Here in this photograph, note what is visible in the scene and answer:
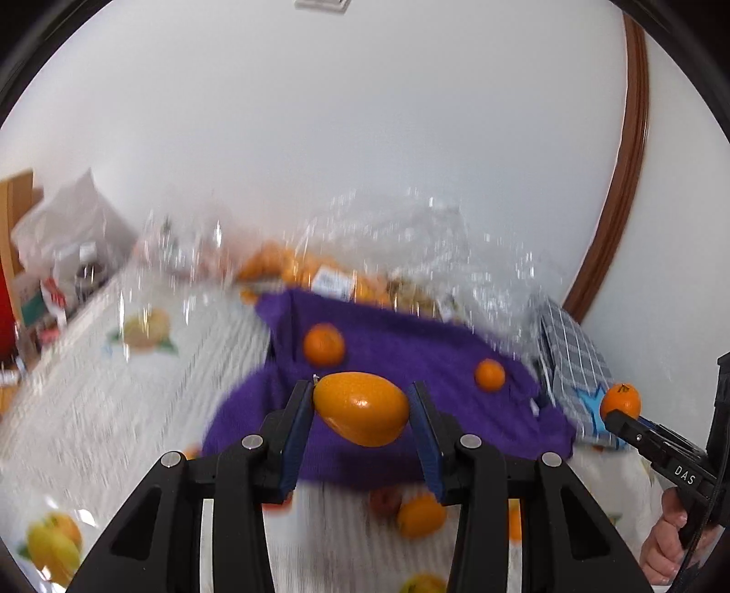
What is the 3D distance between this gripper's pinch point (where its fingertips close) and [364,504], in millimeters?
112

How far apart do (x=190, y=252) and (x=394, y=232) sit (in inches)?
12.21

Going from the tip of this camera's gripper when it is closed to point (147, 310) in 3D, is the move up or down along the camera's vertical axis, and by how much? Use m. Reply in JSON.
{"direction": "up", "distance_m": 0.040}

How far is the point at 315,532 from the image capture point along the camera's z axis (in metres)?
0.14

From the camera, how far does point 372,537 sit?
15.0 centimetres

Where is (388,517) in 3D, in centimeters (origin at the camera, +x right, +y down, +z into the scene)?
(2.0, 14.8, 16.7)

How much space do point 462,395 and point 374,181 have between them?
0.36 meters

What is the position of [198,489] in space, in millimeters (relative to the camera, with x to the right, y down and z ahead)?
(-49, 52, 62)

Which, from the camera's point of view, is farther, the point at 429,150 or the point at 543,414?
the point at 429,150

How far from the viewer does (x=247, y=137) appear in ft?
1.21

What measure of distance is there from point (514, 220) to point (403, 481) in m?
0.54

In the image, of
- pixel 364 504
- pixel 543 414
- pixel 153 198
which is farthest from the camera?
pixel 153 198

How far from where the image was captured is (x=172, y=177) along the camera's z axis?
1.230ft

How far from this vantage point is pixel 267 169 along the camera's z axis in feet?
1.33

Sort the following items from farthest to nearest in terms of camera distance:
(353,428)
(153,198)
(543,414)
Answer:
1. (153,198)
2. (543,414)
3. (353,428)

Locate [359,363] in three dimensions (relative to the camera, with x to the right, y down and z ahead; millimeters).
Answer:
(-1, 51, 302)

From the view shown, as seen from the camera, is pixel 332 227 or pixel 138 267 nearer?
pixel 138 267

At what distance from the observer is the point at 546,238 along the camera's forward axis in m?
0.53

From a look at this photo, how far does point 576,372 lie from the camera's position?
38.9cm

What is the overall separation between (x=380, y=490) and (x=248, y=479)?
0.14m

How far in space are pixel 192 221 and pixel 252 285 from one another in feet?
0.41

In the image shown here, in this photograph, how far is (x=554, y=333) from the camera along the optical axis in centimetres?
41.6

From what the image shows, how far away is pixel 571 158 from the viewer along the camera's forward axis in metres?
0.43

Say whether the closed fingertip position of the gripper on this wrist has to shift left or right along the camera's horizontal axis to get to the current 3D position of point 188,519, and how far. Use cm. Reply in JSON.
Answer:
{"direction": "left", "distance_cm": 4.7}

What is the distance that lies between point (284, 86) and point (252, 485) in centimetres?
50.6

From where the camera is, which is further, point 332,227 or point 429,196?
point 429,196

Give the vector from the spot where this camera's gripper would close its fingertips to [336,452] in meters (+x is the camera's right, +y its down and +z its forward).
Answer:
(-0.016, 0.055, 0.038)
